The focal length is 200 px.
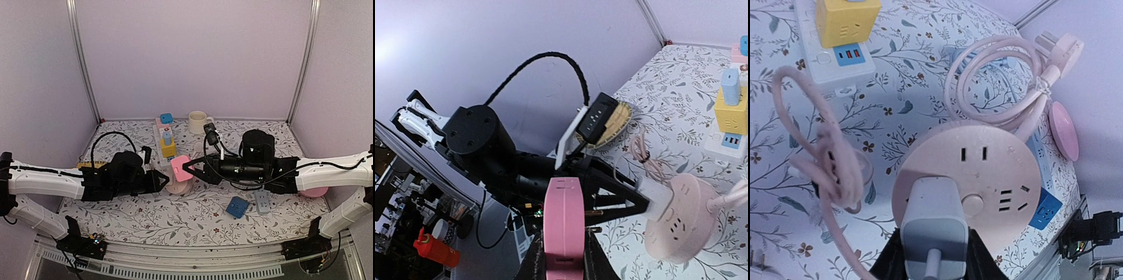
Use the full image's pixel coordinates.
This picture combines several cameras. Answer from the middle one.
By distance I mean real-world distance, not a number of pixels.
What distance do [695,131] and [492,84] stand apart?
0.576m

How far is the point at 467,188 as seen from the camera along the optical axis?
684mm

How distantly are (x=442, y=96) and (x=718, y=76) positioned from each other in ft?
2.632

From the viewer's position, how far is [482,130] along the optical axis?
0.566 feet

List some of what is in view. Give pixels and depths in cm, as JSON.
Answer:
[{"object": "socket", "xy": [687, 216], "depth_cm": 15.1}, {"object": "pink plug", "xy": [562, 221], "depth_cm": 7.3}]

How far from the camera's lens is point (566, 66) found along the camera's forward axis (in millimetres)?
641

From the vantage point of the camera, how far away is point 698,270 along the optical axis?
0.196 m

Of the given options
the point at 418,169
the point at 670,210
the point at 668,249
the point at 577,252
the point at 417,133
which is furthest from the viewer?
the point at 418,169

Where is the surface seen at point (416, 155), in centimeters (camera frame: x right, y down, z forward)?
(-50.9, 5.8, 56.1)

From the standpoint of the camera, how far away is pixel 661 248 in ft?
0.535

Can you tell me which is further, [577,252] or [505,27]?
[505,27]

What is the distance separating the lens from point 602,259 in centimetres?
6.5

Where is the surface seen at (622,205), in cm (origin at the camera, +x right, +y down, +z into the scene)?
(9.5, 10.6, 29.3)

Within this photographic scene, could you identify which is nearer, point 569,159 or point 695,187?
point 695,187

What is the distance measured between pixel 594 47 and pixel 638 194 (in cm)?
58.7

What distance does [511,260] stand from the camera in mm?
438

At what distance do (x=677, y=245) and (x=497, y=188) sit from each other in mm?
213

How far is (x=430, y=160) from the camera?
0.598 meters
